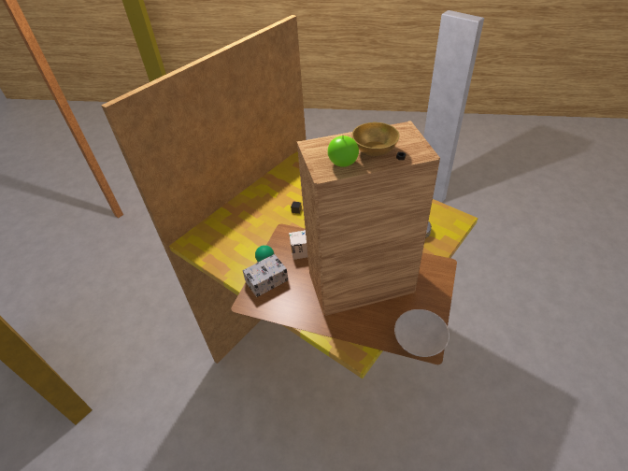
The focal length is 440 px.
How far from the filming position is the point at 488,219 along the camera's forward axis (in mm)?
2749

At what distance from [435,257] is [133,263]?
1.906m

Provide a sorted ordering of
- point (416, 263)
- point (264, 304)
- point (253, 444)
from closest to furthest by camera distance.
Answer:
point (416, 263) < point (264, 304) < point (253, 444)

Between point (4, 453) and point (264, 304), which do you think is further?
point (4, 453)

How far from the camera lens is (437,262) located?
1440 mm

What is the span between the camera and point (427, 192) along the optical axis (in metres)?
1.062

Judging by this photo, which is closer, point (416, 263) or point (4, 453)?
point (416, 263)

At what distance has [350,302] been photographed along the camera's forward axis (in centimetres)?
130.4

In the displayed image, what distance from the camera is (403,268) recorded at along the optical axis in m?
1.255

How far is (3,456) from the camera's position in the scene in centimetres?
191.6

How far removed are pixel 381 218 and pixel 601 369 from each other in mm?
1655

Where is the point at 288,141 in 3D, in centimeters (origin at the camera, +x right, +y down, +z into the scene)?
(-10.8, -39.7, 185.2)

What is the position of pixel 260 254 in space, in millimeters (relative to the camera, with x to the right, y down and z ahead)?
(-174, 62, 1433)

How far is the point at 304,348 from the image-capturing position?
2186 millimetres

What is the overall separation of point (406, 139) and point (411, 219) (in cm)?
20.2

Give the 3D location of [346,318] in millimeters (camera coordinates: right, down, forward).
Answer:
(97, 248, 1309)

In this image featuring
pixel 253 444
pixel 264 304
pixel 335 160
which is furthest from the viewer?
pixel 253 444

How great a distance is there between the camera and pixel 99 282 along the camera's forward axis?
100.74 inches

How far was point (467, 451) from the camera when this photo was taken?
180.1cm

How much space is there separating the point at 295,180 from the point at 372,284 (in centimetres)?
67.5

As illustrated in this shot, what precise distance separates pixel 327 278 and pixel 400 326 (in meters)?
0.263

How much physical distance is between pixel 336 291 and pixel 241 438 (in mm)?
1041
